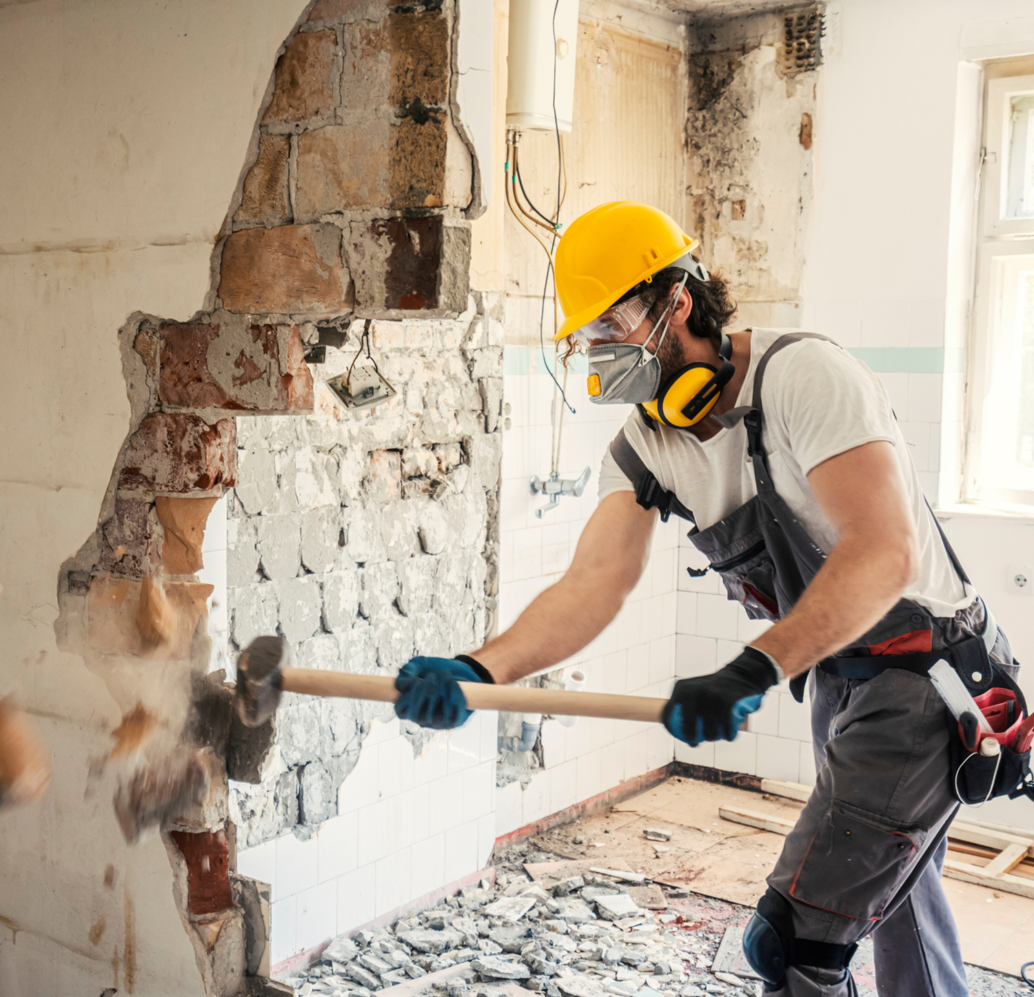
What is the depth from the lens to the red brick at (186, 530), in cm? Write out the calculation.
Opposite edges: (186, 497), (186, 574)
Physical size parallel to the image plane ≈ 14.0 cm
Apparent size = 574 − 497 = 77 px
Focal length ≈ 1110 px
Distance from the camera = focal length × physical size ÷ apparent size = 1110 × 14.0 ÷ 77 = 201.8 cm
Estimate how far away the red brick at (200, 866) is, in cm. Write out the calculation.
Opposite edges: (197, 833), (216, 912)
Physical size parallel to the image plane ≈ 15.0 cm
Apparent size = √((216 − 197)² + (912 − 833)²) = 81 px
Distance from the camera = focal length × physical size ÷ apparent size = 1110 × 15.0 ÷ 81 = 205.6 cm
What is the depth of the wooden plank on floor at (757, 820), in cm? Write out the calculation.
Opposite edges: (718, 811), (793, 828)
Physical size parallel to the image plane ≈ 30.4 cm
Apparent size = √((793 − 718)² + (828 − 811)²) = 77 px
Distance from the camera = focal length × physical size ÷ apparent size = 1110 × 30.4 ÷ 77 = 438.2 cm
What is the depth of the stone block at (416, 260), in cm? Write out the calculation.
Opposite edges: (348, 263), (469, 263)
Physical size parallel to the image plane ≈ 19.3 cm
Apparent size = 469 − 348 = 121 px
Distance from the camera = focal length × physical size ÷ apparent size = 1110 × 19.3 ÷ 121 = 177.0 cm
